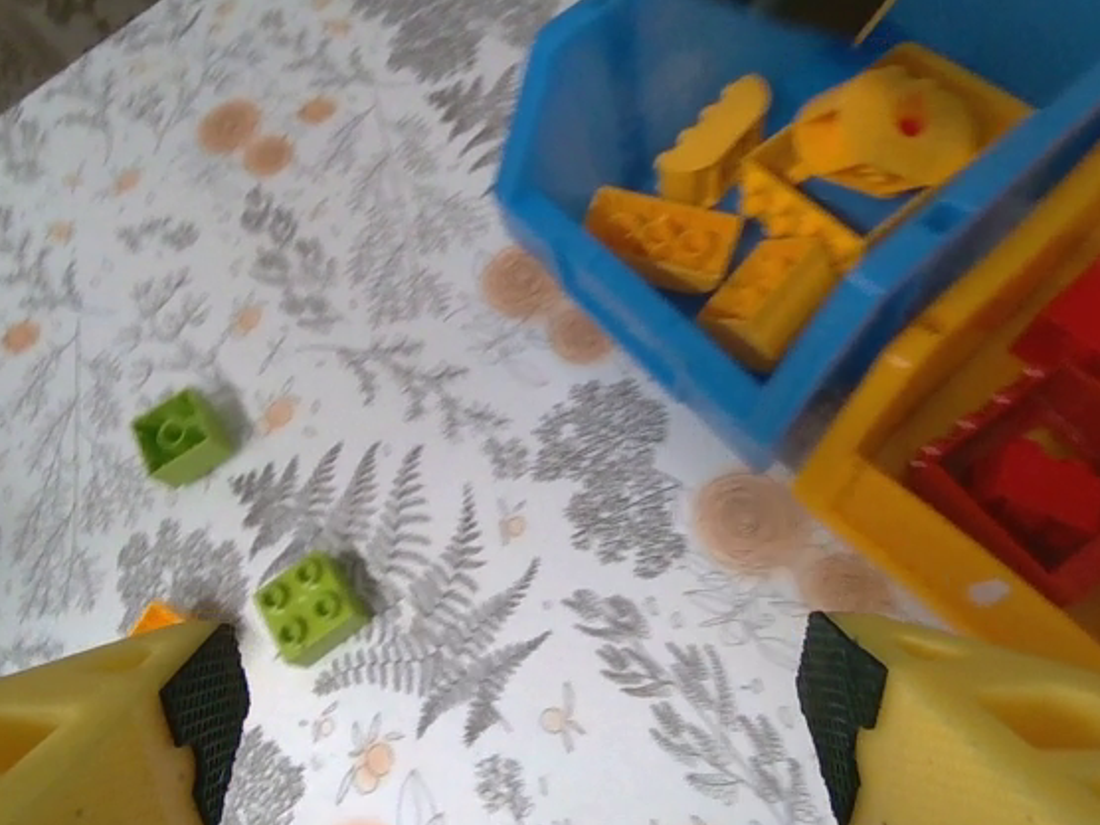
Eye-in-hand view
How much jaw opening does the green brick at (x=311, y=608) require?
approximately 3.3 centimetres
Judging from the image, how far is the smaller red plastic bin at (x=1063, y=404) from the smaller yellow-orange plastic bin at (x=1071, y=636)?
approximately 9.0 centimetres
